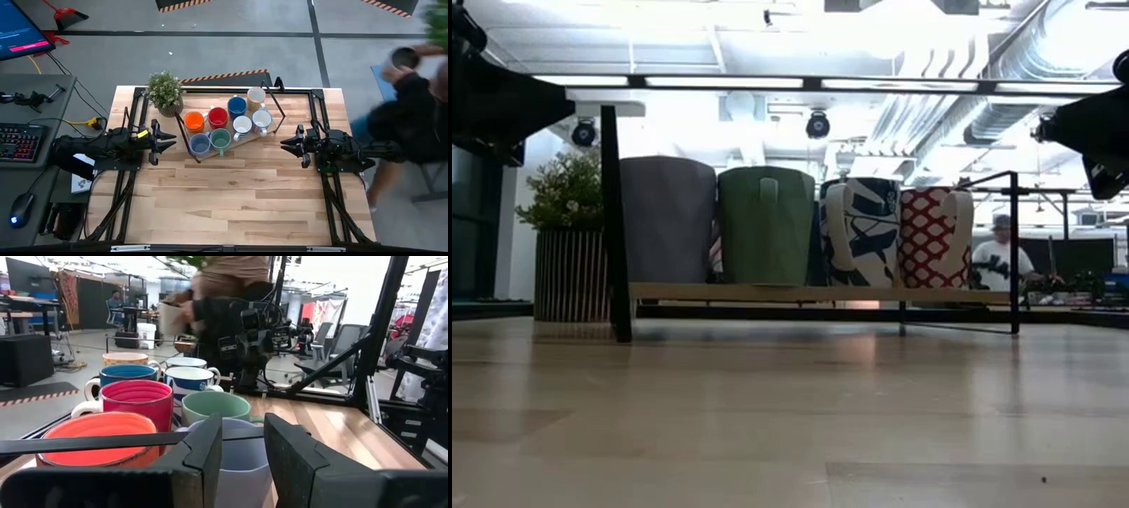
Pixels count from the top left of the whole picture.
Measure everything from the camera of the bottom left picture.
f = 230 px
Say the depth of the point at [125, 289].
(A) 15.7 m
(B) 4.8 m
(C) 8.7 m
(B) 4.8 m
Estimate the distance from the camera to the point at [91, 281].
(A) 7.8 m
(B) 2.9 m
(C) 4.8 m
(C) 4.8 m
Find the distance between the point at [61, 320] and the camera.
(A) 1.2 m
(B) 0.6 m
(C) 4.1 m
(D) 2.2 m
(C) 4.1 m
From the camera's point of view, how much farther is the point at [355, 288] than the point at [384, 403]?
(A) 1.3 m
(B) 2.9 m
(B) 2.9 m
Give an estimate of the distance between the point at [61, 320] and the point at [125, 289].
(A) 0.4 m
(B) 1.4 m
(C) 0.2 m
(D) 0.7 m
(B) 1.4 m
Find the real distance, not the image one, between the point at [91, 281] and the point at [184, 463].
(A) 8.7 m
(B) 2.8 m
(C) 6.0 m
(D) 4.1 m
(C) 6.0 m
